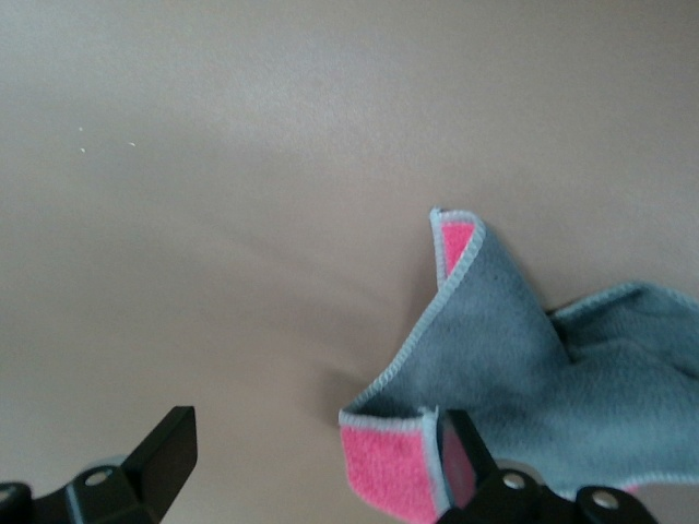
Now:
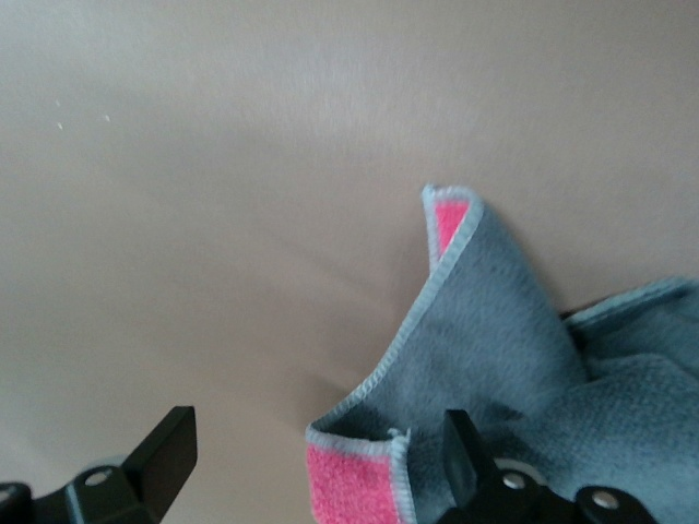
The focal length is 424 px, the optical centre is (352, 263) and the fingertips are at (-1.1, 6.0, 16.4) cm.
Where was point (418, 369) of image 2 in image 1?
[430, 362]
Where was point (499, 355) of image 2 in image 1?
[500, 347]
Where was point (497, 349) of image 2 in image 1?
[498, 343]
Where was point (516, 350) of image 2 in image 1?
[514, 343]
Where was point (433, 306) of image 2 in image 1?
[444, 309]
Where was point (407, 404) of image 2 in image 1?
[421, 392]
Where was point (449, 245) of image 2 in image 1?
[460, 259]
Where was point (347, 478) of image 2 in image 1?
[384, 451]
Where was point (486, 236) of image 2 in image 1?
[489, 251]
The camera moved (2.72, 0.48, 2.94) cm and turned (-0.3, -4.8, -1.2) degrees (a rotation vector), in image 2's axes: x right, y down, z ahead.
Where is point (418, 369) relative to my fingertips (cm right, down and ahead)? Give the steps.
Same point in image 1: (430, 362)
Lens distortion: small
Corrected for the turn = (430, 362) rotated by (0.3, 4.8, 1.2) degrees = (465, 364)
Parallax in x = 465 − 418 = 47 px
Pixels from centre = 465 − 352 = 113 px
Depth = (focal length × move right − pixels from centre × move ahead) / parallax = (424 × 2.72 − 113 × 2.94) / 47 = (1153.28 − 332.22) / 47 = 821.06 / 47 = 17.5 cm
Right of the camera = (x − centre x) × depth / focal length = (418 − 352) × 17.5 / 424 = 2.7 cm
Down from the camera = (y − centre y) × depth / focal length = (369 − 263) × 17.5 / 424 = 4.4 cm
Offset = (right, down, depth) − fingertips = (2.7, 4.4, 17.5) − (-1.1, 6.0, 16.4) = (3.8, -1.6, 1.1) cm
Between the fingers? maybe
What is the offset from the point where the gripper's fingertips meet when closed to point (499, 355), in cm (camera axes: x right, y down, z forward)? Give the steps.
Same point in image 1: (500, 347)
Lens distortion: small
Corrected for the turn = (500, 347) rotated by (0.3, 4.8, 1.2) degrees = (539, 351)
Parallax in x = 539 − 499 = 40 px
Pixels from centre = 539 − 352 = 187 px
Depth = (focal length × move right − pixels from centre × move ahead) / parallax = (424 × 2.72 − 187 × 2.94) / 40 = (1153.28 − 549.78) / 40 = 603.5 / 40 = 15.1 cm
Right of the camera = (x − centre x) × depth / focal length = (499 − 352) × 15.1 / 424 = 5.2 cm
Down from the camera = (y − centre y) × depth / focal length = (355 − 263) × 15.1 / 424 = 3.3 cm
Offset = (right, down, depth) − fingertips = (5.2, 3.3, 15.1) − (-1.1, 6.0, 16.4) = (6.3, -2.7, -1.3) cm
Between the fingers? no
